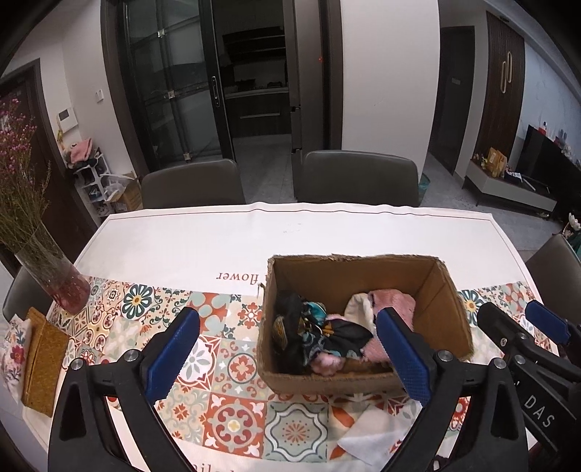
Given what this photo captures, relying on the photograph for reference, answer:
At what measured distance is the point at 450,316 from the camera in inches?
8.64

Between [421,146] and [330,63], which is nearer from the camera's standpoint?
[330,63]

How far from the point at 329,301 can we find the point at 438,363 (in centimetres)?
27.8

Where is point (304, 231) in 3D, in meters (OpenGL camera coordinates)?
(0.039, 0.038, -0.538)

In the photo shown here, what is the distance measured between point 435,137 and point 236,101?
10.092ft

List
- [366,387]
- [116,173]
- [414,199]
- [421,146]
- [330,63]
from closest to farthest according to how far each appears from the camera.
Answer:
1. [366,387]
2. [414,199]
3. [330,63]
4. [421,146]
5. [116,173]

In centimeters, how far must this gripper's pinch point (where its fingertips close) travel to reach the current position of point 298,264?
15.3

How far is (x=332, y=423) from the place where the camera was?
24.8 centimetres

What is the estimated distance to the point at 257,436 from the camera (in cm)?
23.8

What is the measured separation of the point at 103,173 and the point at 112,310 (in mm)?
1656

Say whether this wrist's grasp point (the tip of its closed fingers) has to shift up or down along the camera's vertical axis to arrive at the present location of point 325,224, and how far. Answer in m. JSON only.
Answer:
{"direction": "up", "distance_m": 0.090}

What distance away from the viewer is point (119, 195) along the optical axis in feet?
4.404

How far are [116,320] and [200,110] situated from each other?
1403 millimetres

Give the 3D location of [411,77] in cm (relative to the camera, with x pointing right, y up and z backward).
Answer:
(70.7, 97.1, -85.3)

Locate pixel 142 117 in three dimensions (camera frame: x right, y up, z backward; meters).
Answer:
(-1.094, 0.976, -1.200)

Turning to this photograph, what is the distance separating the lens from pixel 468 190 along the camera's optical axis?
1939 millimetres

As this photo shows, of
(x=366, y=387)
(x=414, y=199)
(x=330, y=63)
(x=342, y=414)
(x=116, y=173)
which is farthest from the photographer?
(x=116, y=173)

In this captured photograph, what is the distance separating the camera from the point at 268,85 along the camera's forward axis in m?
2.704

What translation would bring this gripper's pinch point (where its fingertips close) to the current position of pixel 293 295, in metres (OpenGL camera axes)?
(0.007, -0.026, -0.147)

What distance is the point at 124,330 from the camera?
361mm

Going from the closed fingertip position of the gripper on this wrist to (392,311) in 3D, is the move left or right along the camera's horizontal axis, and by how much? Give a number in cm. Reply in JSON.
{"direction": "right", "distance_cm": 5.3}

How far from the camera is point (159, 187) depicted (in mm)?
641

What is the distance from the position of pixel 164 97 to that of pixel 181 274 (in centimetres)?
142.8

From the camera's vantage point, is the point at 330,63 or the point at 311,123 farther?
the point at 311,123

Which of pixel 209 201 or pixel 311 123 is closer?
pixel 209 201

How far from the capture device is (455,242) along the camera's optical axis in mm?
478

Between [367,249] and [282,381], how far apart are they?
1.223 feet
